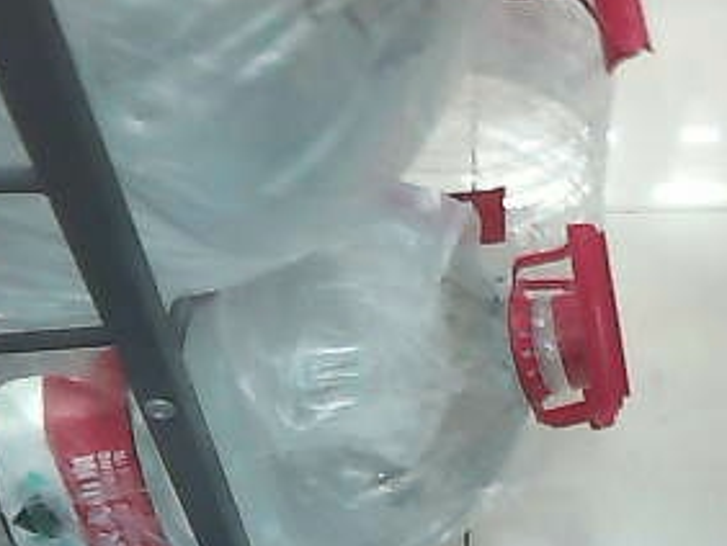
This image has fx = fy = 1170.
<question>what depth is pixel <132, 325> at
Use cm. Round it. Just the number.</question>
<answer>46</answer>
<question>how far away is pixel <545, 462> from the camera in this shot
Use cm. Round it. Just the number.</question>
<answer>93</answer>
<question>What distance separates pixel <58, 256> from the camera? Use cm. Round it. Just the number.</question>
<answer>49</answer>
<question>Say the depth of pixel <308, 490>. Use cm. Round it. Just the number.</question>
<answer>65</answer>
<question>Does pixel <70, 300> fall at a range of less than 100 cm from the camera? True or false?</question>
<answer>True</answer>
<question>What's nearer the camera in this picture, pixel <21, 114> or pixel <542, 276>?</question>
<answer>pixel <21, 114></answer>
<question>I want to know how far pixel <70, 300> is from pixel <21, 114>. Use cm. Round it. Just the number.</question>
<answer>15</answer>
